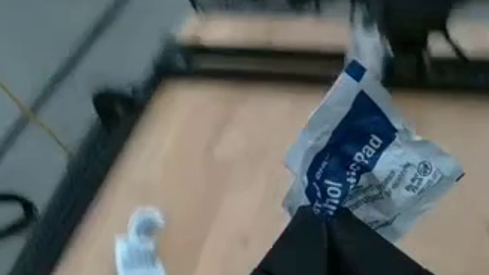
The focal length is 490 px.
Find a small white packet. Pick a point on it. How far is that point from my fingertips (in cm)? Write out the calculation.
Where the fingertips would meet: at (320, 223), depth ≈ 11.0 cm
Small white packet: at (367, 166), depth ≈ 10.5 cm
Forward = object depth − fingertip depth = 10.5 − 11.0 = -0.5 cm
Right of the fingertips ≈ 1.0 cm
Down from the fingertips ≈ -1.3 cm
Distance = √(forward² + right² + down²) = √((-0.5)² + 1.0² + (-1.3)²) = 1.7 cm
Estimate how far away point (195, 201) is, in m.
0.578
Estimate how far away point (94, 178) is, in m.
0.603
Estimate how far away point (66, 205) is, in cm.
57.3
